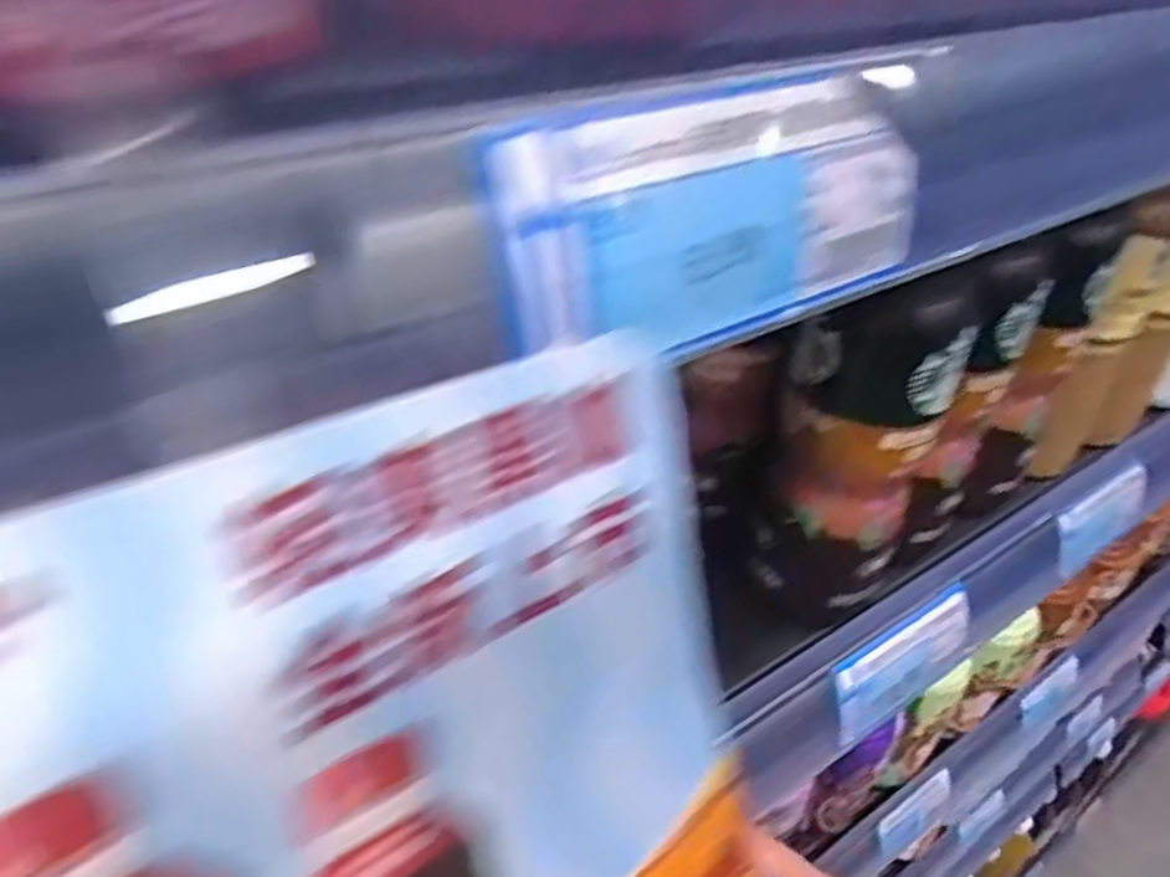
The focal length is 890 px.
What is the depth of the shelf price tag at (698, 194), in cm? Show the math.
Opposite edges: (500, 252), (918, 169)
Physical span ≈ 6.6 cm
Span in pixels = √((918 − 500)² + (252 − 169)²) = 426 px
Depth = focal length × physical span / span in pixels = 890 × 6.6 / 426 = 13.8 cm
